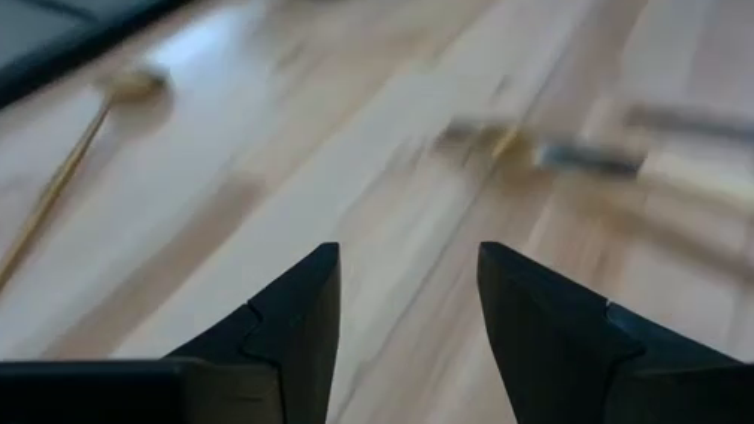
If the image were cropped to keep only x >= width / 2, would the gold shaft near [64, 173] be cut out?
Yes.
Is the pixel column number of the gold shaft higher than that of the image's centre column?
No.
